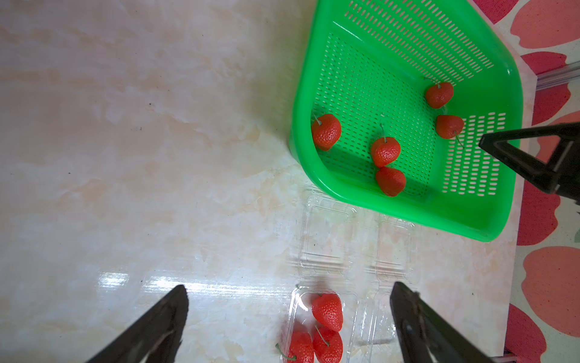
Q: Judging from the image, how far is the surface at (127,111) from the filled container at (292,313) in metres? Round it.
A: 0.29 metres
Q: Work out which of the surface at (133,327) and the filled container at (292,313) is closer to the camera.
A: the surface at (133,327)
Q: Which of the surface at (393,165) and the surface at (294,162) is at the greater distance from the camera?
A: the surface at (393,165)
Q: Which sits in front relative to the camera, the surface at (249,242) or the surface at (153,164)?
A: the surface at (153,164)
Q: Determine whether the surface at (127,111) is positioned farther from the camera than the surface at (312,215).
A: no
